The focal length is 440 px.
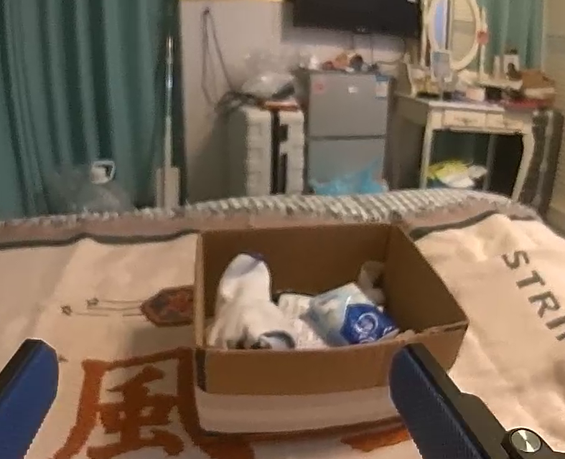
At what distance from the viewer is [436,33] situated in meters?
2.199

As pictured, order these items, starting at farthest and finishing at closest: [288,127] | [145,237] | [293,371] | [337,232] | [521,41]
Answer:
[521,41] → [288,127] → [145,237] → [337,232] → [293,371]

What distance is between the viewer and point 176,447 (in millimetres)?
333

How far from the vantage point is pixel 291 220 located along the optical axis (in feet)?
2.217

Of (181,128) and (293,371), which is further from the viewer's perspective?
(181,128)

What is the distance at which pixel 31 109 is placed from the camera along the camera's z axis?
1.919 m

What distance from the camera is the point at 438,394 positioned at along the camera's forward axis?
9.7 cm

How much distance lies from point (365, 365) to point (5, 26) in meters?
2.217

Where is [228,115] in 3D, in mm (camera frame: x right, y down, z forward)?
(-253, -551, 2089)

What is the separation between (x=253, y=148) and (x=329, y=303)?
1.534 metres

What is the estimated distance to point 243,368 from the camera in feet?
0.972

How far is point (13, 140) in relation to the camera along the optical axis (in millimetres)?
1925

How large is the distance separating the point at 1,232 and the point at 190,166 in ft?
5.574

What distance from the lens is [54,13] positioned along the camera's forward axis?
1787 millimetres

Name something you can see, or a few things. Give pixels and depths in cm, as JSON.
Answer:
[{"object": "blue tissue pack", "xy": [348, 318], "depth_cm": 39.0}, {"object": "open cardboard box", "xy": [294, 374], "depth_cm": 30.4}]

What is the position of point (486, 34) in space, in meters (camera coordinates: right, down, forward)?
(1.241, -1.130, 2.244)

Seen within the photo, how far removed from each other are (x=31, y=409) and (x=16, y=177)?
2.316 metres

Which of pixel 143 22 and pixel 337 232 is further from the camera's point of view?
pixel 143 22
